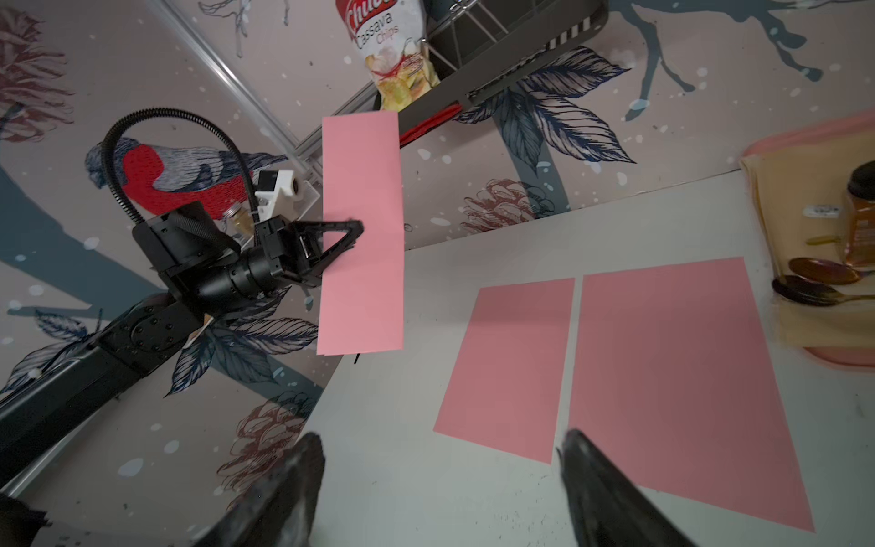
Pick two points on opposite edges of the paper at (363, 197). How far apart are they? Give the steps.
Real span ~ 28.5 cm
Edge pixels: (360, 352), (365, 113)
Span in the image = sqrt((365 - 360)**2 + (352 - 113)**2) = 239 px
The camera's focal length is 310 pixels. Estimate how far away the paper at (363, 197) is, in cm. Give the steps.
Distance = focal length * real span / span in the image = 310 * 28.5 / 239 = 37.0 cm
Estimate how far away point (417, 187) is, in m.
0.865
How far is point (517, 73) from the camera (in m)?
0.432
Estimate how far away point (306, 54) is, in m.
0.689
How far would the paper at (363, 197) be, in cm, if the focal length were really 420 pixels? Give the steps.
Distance = focal length * real span / span in the image = 420 * 28.5 / 239 = 50.1 cm
